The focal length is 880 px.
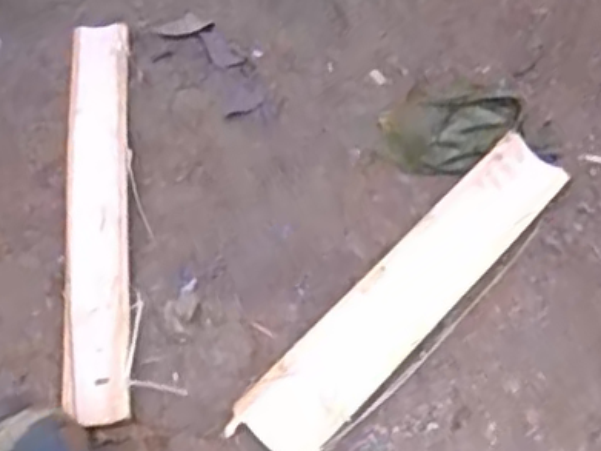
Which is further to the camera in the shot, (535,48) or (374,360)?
(535,48)

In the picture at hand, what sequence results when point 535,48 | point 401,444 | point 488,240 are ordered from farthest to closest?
1. point 535,48
2. point 488,240
3. point 401,444

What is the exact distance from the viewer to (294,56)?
0.84 m

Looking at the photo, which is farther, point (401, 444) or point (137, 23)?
point (137, 23)

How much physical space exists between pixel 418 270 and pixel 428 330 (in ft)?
0.17

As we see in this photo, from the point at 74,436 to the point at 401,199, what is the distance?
1.103ft

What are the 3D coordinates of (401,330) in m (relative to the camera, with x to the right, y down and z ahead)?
(0.077, 0.080, 0.676)

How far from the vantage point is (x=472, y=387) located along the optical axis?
67.1cm

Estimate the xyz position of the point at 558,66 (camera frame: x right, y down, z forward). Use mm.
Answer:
(238, -146, 824)

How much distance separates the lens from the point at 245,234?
29.38 inches

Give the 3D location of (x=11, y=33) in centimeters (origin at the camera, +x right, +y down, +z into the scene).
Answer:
(-28.9, -19.2, 86.0)

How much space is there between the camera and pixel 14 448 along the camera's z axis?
22.05 inches

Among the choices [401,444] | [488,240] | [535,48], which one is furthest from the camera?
[535,48]

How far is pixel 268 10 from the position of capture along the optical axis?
0.88 metres

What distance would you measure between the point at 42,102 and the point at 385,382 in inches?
16.38

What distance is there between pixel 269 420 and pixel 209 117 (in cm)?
30.4

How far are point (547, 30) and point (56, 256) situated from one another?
501mm

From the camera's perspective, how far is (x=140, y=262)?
2.364 ft

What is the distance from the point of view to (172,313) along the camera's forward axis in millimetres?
701

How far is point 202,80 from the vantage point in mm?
825

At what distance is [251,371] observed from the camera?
677mm

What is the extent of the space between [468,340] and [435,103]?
23.1 centimetres

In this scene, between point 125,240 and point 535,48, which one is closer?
point 125,240
